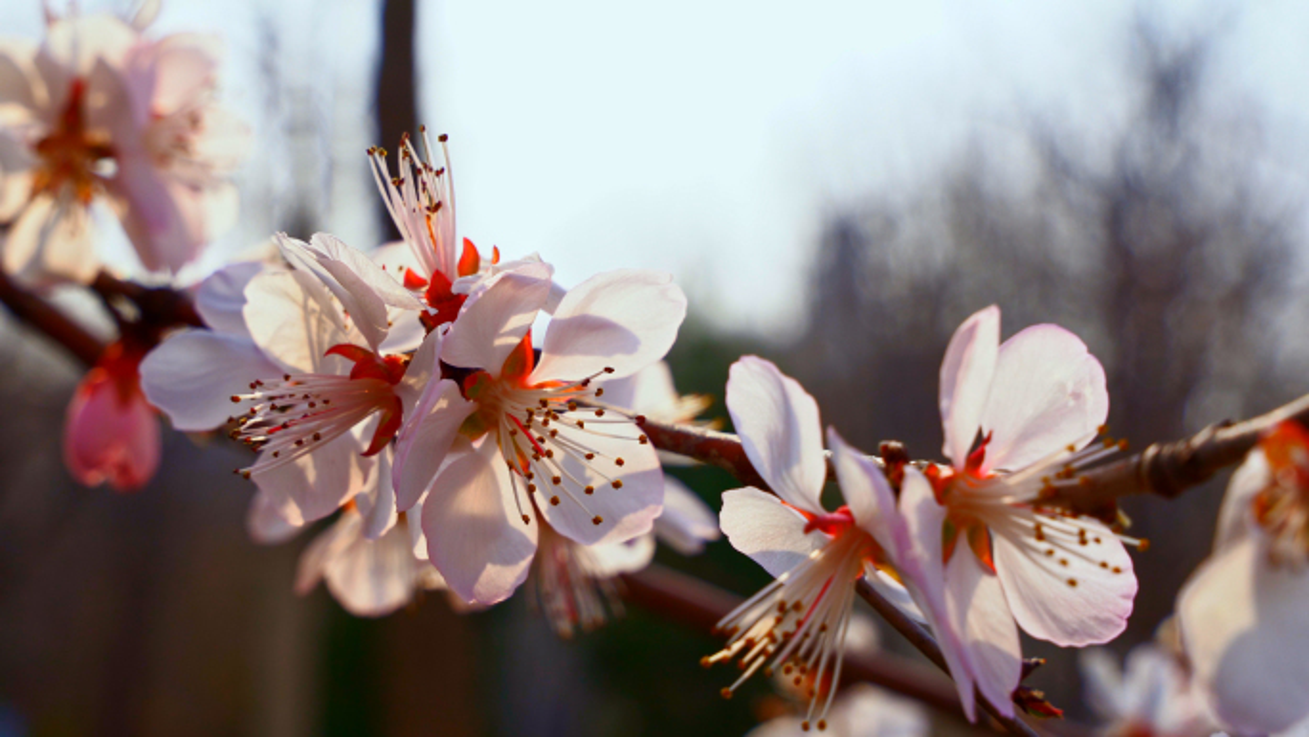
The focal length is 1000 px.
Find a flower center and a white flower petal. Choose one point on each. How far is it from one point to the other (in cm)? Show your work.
Flower center: pixel (802, 615), depth ≈ 7.2 cm
White flower petal: pixel (932, 579), depth ≈ 5.5 cm
Difference across the image ≈ 0.8 cm
Depth difference = 7.2 − 5.5 = 1.7 cm
Straight-line distance = √(difference across the image² + depth difference²) = √(0.8² + 1.7²) = 1.9 cm
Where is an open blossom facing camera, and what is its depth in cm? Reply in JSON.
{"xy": [1007, 494], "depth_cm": 6.5}
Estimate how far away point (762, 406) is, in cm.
6.2
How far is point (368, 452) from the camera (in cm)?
7.0
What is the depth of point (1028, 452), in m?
0.066
